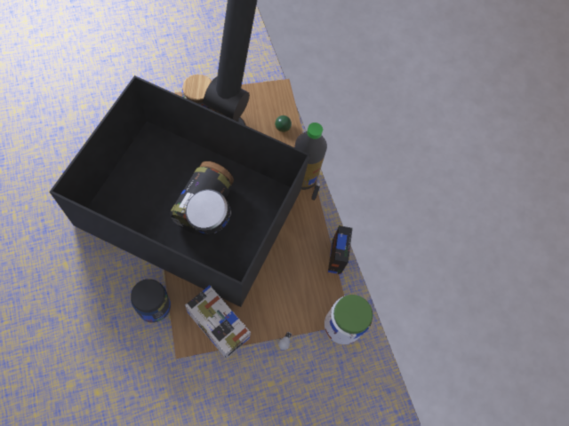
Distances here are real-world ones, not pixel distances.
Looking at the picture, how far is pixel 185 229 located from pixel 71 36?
23.66 inches

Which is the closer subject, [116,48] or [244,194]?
[244,194]

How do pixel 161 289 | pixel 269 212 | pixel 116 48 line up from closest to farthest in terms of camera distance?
pixel 161 289 → pixel 269 212 → pixel 116 48

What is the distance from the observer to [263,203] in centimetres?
123.7

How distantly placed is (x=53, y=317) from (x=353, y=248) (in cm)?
117.1

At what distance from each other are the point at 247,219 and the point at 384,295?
914mm

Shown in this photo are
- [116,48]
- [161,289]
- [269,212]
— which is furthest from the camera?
[116,48]

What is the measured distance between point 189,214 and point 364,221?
3.626 ft

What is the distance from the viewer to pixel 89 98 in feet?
4.305

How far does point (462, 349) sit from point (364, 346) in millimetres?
926

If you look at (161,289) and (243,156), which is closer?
(161,289)

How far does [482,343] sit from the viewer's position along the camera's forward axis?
1.932m

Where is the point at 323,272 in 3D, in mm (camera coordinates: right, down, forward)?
(83, 129, 1188)

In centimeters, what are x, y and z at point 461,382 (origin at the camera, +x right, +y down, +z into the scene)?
(60.0, 57.6, 187.3)

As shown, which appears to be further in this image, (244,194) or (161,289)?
(244,194)

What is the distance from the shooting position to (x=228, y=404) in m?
1.071

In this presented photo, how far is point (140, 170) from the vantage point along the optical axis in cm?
124.3

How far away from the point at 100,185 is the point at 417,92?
1.540 meters

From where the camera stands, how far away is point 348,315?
1.040m

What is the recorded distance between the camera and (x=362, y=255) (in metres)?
2.024

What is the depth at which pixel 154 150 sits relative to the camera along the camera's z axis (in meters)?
1.266

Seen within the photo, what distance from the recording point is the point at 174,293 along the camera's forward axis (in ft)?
3.753

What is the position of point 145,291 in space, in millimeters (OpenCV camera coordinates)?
(-262, 148, 1045)
